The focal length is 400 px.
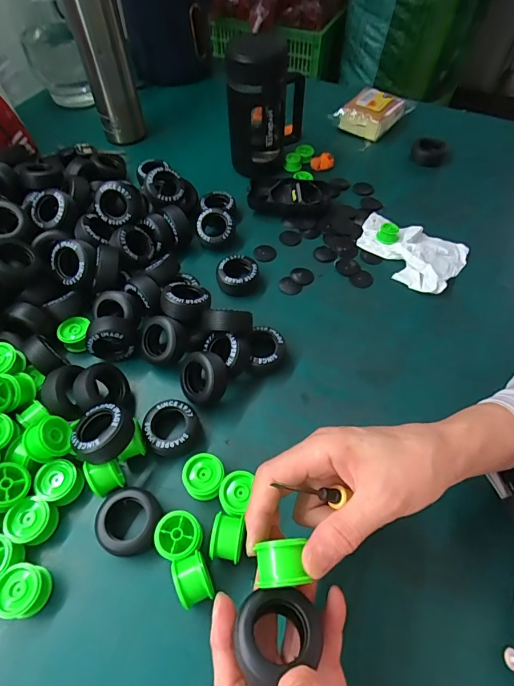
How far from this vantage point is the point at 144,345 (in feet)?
1.314

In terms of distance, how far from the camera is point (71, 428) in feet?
1.131

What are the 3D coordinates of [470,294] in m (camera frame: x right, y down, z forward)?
(0.247, -0.056, 0.463)

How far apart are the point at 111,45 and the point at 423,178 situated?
0.464 metres

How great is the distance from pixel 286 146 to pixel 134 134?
23.8cm

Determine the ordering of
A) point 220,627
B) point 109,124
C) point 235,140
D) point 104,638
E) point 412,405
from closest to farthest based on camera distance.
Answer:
point 220,627, point 104,638, point 412,405, point 235,140, point 109,124

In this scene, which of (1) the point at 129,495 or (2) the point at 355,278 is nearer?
(1) the point at 129,495

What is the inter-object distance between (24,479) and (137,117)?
537 mm

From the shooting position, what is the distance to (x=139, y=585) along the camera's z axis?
0.306m

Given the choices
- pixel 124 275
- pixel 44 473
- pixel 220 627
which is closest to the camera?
pixel 220 627

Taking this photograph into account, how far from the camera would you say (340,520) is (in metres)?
0.230

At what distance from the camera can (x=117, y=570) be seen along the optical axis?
1.022 feet

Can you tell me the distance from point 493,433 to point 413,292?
0.233 meters

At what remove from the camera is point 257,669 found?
0.680 feet

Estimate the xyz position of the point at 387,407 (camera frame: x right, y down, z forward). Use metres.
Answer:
(0.125, 0.062, 0.384)

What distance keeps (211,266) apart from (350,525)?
34.7 centimetres

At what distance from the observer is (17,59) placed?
0.648 metres

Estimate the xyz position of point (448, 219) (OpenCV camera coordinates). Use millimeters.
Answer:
(248, -161, 521)

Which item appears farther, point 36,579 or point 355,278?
point 355,278

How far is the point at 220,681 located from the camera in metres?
0.218

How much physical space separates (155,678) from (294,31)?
153.9 centimetres

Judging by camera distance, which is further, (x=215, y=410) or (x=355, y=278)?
(x=355, y=278)

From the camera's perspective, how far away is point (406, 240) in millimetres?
493
